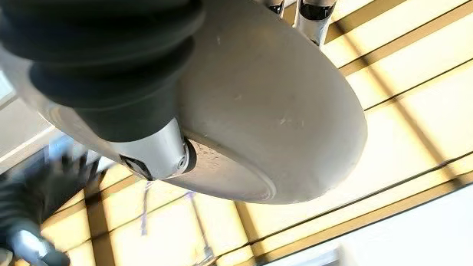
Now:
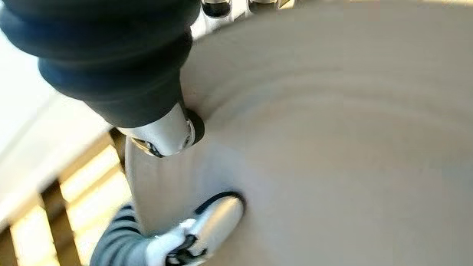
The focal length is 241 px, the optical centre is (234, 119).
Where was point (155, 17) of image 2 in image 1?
on the gripper
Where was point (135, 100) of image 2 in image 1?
on the gripper
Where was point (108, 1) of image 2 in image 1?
on the gripper
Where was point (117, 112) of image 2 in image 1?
on the gripper
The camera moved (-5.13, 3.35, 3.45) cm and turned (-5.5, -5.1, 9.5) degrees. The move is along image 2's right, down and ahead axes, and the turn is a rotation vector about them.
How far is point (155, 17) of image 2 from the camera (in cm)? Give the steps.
Match in image 1: it moves with the camera, so can't triangulate
Depth ≈ 4.7 cm
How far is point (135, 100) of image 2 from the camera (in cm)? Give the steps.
Match in image 1: it moves with the camera, so can't triangulate
Depth ≈ 6.1 cm
